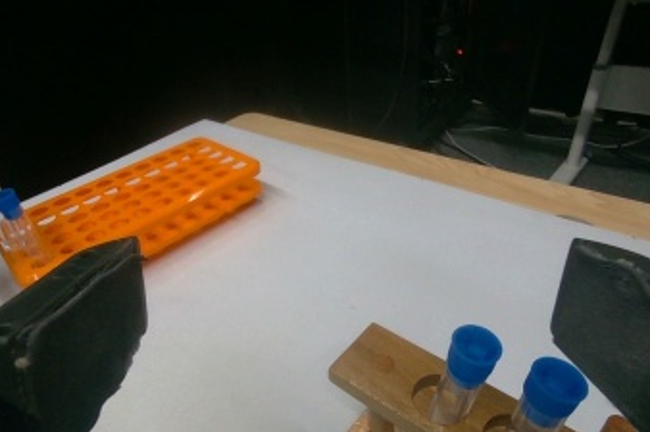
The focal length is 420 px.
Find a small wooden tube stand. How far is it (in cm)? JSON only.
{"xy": [385, 371], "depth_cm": 18.0}
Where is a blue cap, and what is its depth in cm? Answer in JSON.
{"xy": [474, 354], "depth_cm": 14.1}
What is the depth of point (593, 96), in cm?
142.3
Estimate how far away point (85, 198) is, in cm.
41.7
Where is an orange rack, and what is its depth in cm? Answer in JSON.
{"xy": [160, 198], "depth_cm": 40.3}
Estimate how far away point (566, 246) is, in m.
0.36
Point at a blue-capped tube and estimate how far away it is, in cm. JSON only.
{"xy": [556, 386], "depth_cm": 12.9}
